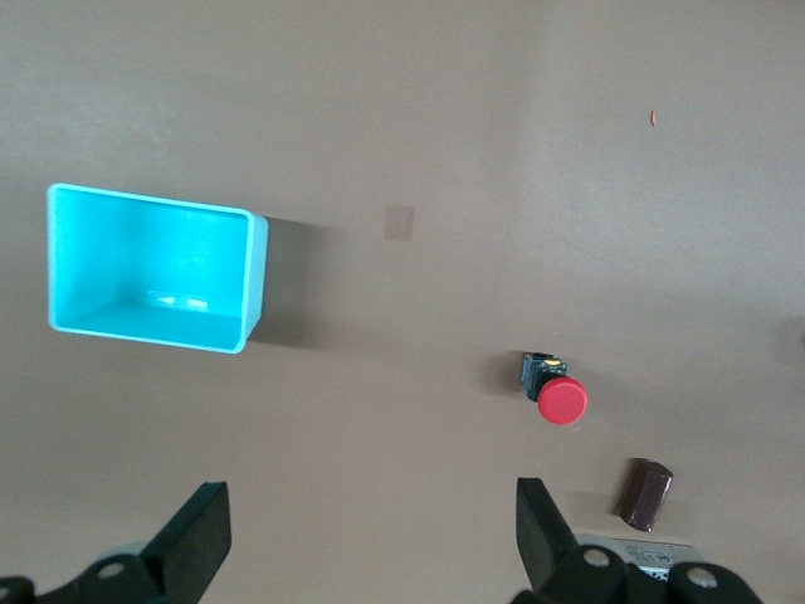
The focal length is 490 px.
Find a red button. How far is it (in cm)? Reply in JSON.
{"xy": [562, 397], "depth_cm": 37.2}
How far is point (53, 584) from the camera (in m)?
0.485
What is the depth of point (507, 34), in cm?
38.8
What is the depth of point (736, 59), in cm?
39.5
